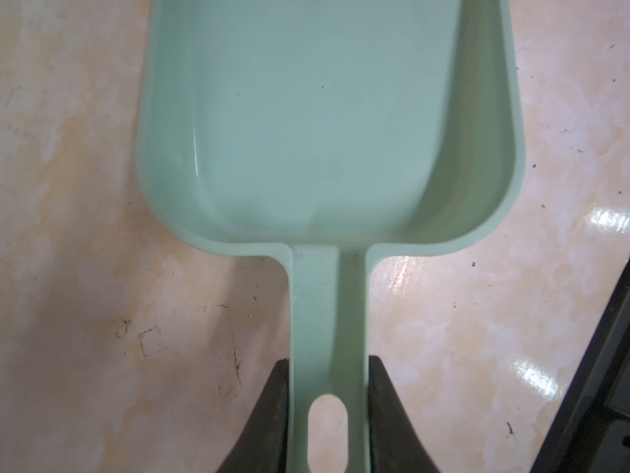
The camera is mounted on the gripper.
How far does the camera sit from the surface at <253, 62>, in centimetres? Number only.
12.6
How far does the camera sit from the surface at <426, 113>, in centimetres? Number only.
12.7
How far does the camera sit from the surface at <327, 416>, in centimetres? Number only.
7.2
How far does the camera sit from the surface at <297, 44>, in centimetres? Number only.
12.6
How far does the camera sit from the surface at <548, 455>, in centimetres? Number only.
16.6
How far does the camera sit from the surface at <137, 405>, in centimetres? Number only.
14.2
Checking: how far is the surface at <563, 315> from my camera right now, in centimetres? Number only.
14.8
